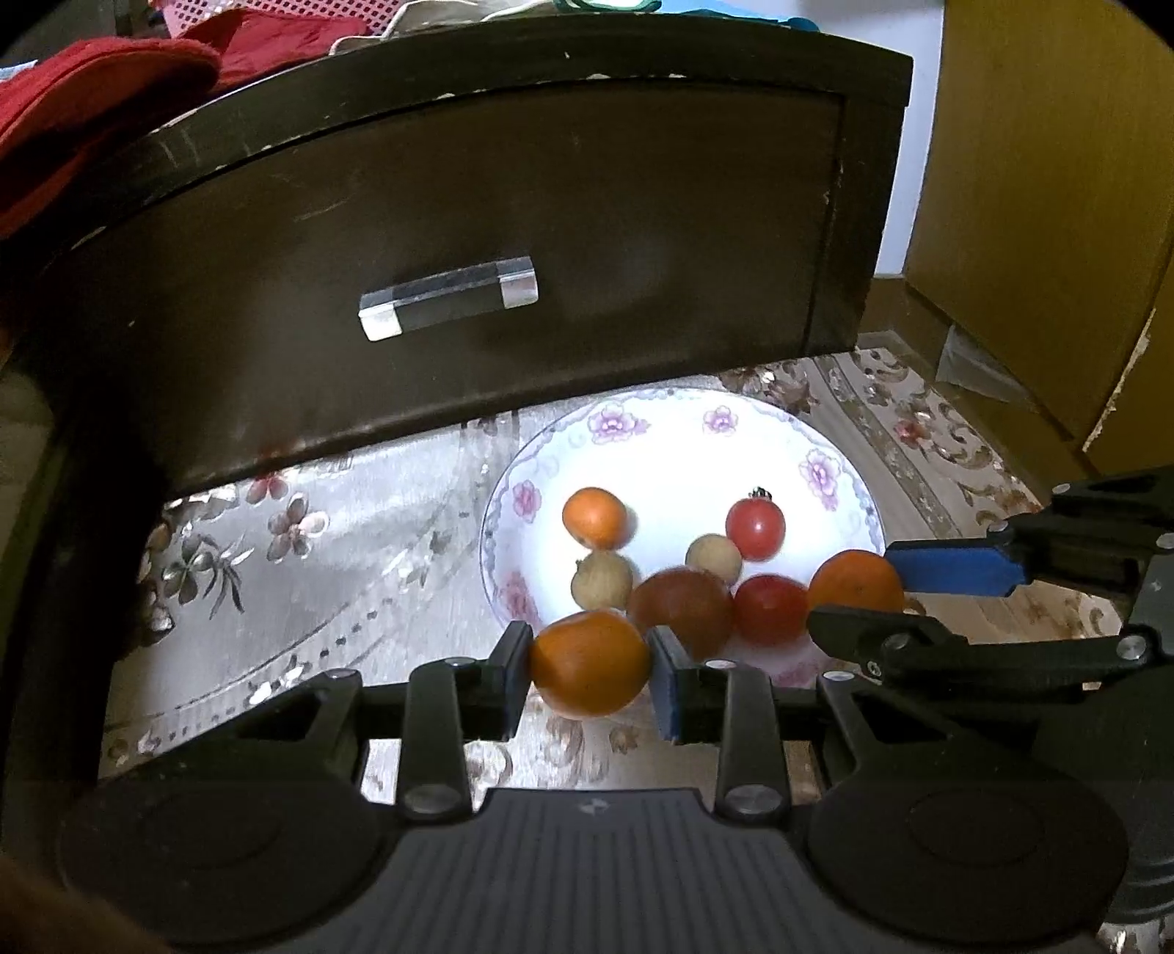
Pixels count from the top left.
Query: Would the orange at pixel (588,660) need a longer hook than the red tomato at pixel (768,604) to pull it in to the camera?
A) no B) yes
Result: A)
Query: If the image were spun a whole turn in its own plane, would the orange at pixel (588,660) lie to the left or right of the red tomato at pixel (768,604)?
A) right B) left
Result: B)
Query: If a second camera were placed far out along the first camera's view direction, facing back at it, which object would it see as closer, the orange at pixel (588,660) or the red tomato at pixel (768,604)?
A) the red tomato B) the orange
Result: A)
